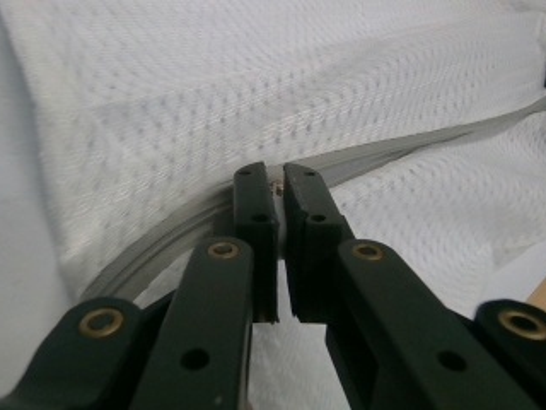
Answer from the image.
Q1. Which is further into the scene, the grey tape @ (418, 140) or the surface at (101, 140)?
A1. the grey tape @ (418, 140)

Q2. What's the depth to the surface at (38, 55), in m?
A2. approx. 0.113m

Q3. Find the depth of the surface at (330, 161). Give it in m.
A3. approx. 0.159m

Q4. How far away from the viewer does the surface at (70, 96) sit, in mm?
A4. approx. 99mm

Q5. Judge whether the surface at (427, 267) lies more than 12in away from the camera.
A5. nope

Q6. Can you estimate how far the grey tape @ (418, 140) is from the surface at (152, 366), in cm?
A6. approx. 17.8cm

